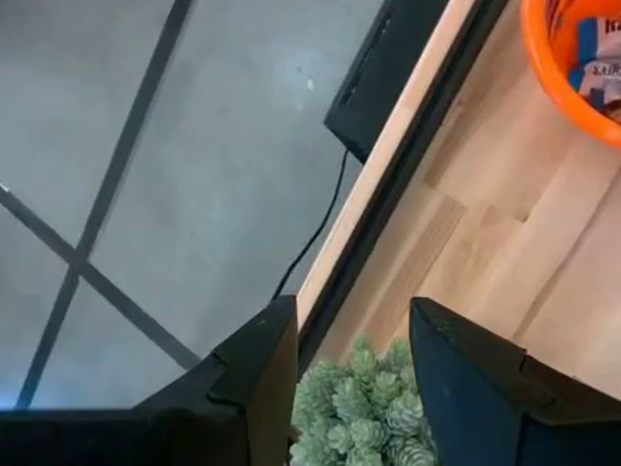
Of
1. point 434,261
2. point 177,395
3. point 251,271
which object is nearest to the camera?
point 177,395

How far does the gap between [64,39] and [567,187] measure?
6.218 feet

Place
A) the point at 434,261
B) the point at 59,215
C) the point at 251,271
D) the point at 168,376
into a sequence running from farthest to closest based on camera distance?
the point at 59,215 > the point at 168,376 > the point at 251,271 > the point at 434,261

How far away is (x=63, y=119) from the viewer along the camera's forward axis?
5.678 feet

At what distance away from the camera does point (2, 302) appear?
1.942m

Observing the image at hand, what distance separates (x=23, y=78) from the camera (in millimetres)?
1811

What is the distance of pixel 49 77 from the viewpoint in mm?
1749

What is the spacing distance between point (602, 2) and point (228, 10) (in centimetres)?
130.9

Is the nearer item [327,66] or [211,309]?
[327,66]

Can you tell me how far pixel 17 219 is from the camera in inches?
73.64

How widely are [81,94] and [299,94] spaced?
35.54 inches

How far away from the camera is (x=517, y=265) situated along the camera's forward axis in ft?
1.176

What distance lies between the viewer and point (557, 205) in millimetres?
345

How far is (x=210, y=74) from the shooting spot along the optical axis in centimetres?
145.1

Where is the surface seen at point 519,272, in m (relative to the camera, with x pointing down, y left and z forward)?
(0.032, -0.167, 0.358)

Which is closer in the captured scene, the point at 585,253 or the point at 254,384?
the point at 254,384

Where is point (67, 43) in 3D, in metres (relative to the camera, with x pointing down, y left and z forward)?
(-0.711, 0.914, 1.700)

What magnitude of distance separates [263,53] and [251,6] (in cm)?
15.2

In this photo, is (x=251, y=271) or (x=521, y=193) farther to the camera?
(x=251, y=271)

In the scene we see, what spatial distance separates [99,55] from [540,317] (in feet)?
5.722

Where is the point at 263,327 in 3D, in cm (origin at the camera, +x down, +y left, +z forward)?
(1.8, 0.9, 8.7)

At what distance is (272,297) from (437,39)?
1.113 meters

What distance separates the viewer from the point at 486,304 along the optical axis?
0.369m
